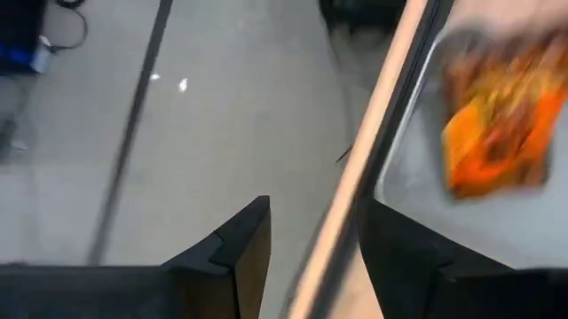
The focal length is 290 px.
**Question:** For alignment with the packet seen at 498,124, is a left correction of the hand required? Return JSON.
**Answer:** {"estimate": false}

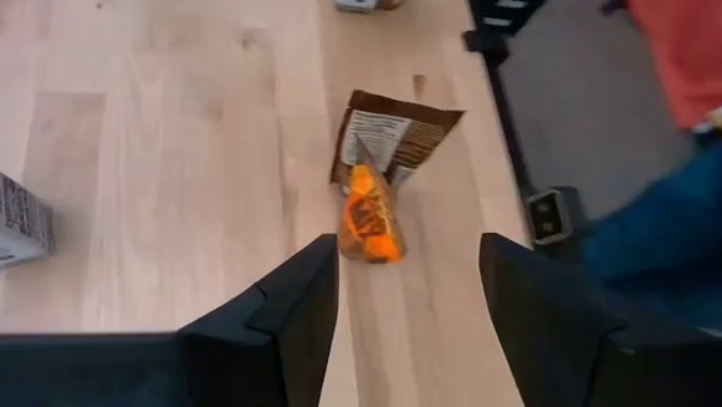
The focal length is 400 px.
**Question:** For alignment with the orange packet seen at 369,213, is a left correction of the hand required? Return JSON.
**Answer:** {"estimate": true}

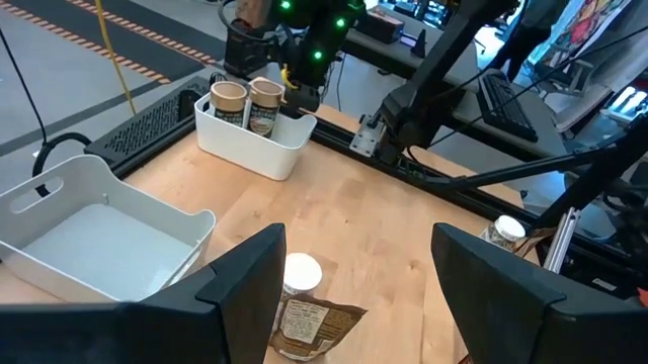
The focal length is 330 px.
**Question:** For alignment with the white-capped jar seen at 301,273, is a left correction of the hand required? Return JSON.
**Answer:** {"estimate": true}

